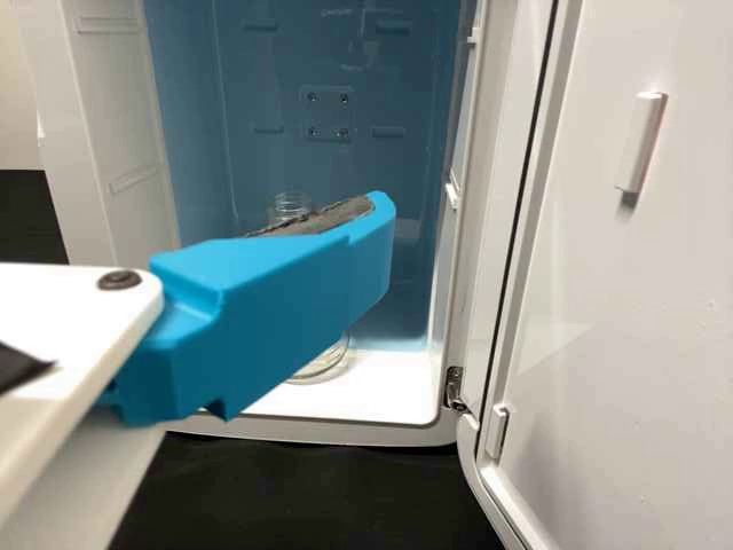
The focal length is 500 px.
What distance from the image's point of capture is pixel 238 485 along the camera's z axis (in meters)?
0.34

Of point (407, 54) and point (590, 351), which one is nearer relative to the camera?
point (590, 351)

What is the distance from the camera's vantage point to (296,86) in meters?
0.45

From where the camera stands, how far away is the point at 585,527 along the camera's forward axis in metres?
0.23

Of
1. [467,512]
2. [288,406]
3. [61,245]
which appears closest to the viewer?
[467,512]

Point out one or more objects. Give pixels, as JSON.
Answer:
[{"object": "flask", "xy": [292, 207]}]

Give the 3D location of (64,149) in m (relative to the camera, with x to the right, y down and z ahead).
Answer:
(-0.174, -0.074, 0.296)

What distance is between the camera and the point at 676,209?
166 mm

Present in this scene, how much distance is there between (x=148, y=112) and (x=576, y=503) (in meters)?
0.35

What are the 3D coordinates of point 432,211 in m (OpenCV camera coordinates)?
(0.070, -0.064, 0.495)

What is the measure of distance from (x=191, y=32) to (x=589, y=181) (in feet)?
1.12

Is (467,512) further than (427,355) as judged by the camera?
No

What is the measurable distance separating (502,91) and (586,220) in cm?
8.4

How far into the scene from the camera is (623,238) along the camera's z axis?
18.8 cm

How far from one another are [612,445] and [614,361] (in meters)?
0.04

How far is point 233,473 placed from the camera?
0.35 m

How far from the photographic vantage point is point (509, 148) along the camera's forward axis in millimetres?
246

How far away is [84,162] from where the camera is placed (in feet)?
0.98
